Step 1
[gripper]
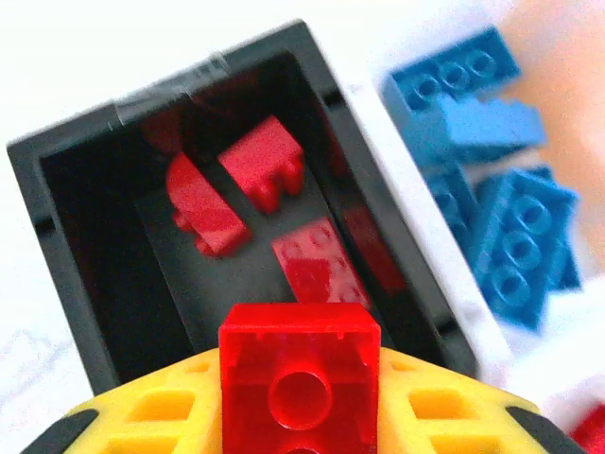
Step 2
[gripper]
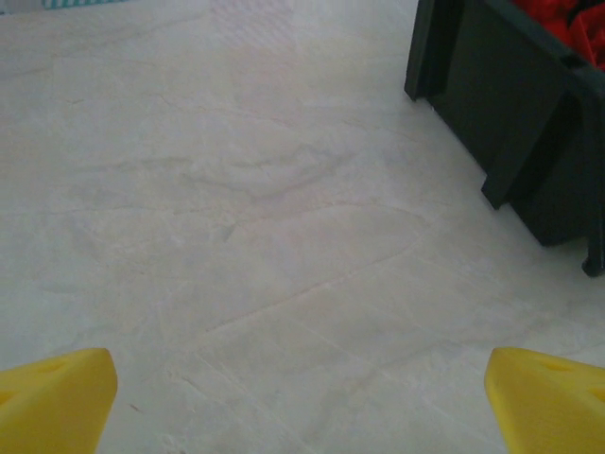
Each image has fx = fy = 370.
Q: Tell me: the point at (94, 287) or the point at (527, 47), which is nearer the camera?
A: point at (527, 47)
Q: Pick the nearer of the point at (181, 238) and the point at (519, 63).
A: point at (519, 63)
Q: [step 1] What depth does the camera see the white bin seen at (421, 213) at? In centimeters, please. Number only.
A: 12.8
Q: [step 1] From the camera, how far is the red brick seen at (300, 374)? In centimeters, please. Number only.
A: 6.9
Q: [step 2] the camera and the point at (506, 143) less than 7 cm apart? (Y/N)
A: N
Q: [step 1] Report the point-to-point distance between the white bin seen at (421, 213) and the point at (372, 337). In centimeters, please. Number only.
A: 7.0
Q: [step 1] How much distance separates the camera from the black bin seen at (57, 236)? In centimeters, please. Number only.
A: 12.8
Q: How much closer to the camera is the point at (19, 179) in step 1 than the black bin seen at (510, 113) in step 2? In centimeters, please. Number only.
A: 3.1
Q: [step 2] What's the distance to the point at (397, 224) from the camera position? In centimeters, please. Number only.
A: 18.7
